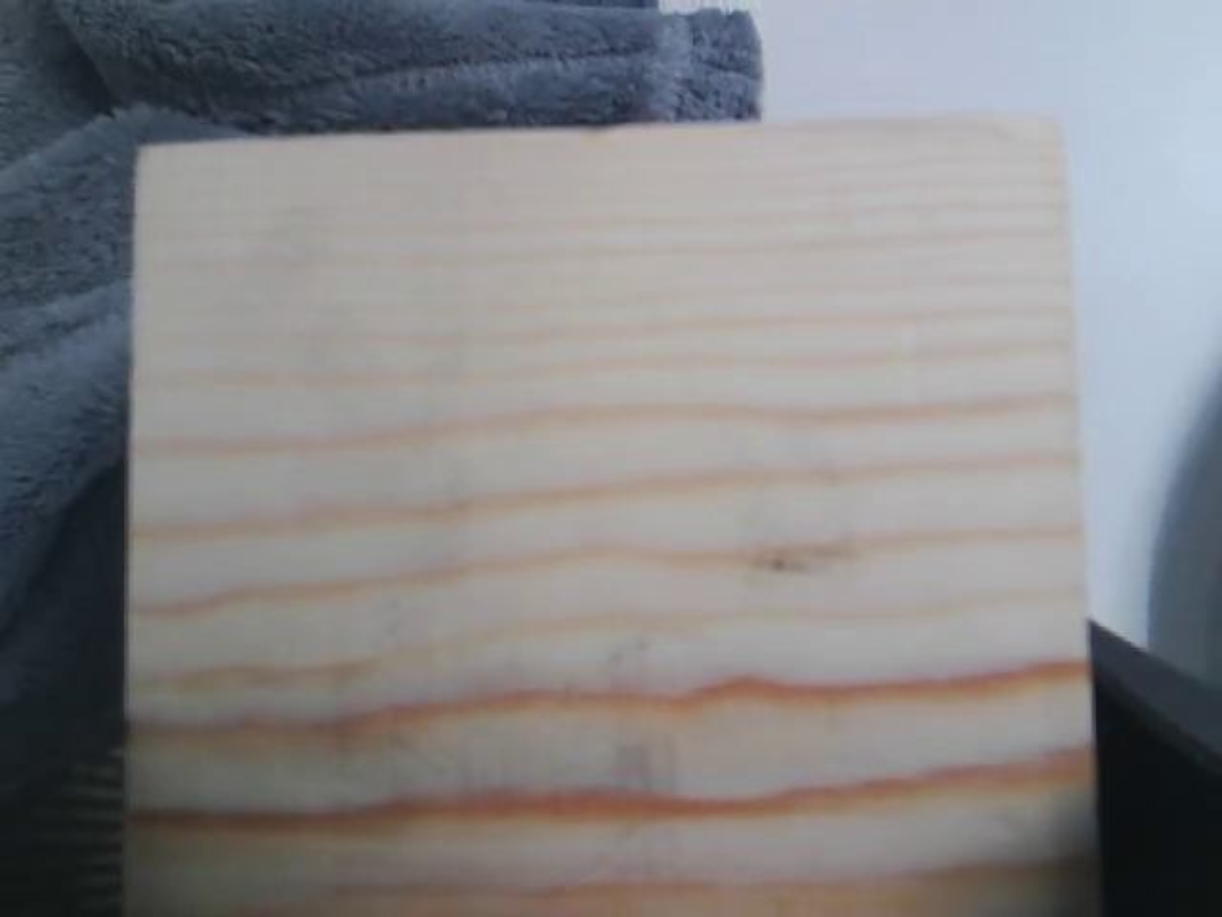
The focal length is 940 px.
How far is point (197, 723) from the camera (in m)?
0.065
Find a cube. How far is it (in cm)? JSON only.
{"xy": [611, 497], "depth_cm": 6.6}
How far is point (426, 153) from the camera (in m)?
0.069
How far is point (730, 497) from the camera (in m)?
0.066
